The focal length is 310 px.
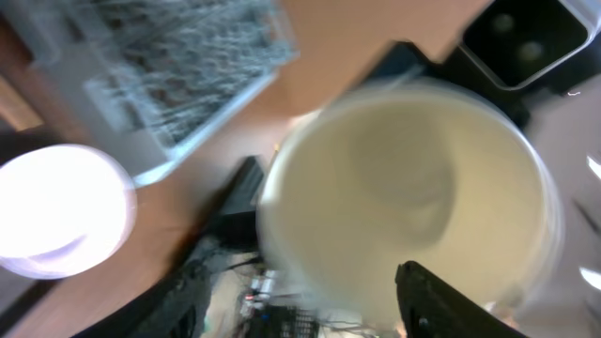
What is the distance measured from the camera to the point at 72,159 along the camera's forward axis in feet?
1.003

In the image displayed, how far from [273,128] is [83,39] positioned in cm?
52.4

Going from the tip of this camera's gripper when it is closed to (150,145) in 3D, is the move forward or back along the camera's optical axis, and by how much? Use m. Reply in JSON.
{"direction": "forward", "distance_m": 0.246}

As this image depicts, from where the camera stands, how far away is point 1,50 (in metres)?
0.299

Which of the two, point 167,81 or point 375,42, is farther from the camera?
point 375,42

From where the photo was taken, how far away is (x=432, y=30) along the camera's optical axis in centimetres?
74.2

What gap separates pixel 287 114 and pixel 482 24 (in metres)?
0.757

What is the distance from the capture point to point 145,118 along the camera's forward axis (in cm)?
32.6

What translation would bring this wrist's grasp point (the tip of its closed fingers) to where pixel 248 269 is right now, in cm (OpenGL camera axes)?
(-10.1, -15.4, -47.4)

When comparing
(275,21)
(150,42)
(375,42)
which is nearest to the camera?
(150,42)

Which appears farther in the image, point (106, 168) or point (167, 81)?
point (167, 81)

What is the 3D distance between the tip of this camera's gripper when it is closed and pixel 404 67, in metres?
0.134

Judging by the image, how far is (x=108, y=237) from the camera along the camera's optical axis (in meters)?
0.311

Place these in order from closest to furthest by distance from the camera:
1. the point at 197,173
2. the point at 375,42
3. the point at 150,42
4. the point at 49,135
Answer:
the point at 49,135 < the point at 150,42 < the point at 197,173 < the point at 375,42

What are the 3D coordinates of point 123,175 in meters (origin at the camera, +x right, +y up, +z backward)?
(-0.222, -0.007, -0.375)

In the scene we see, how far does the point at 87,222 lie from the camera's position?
0.320 meters

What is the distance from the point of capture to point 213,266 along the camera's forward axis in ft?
1.565

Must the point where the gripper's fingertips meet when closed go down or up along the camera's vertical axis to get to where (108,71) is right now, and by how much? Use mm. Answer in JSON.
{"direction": "up", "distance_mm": 132}

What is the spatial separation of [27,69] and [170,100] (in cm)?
17.5

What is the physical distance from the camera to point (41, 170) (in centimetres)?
29.5

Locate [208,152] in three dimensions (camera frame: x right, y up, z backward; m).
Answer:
(-0.170, 0.031, -0.549)

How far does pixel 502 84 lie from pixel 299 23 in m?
0.740

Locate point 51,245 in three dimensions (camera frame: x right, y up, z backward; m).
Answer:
(-0.249, -0.075, -0.298)

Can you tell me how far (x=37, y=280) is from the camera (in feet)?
0.950

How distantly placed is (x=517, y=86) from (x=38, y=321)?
16.82 inches

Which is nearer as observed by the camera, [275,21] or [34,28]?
[34,28]

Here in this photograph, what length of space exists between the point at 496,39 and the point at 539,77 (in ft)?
0.091
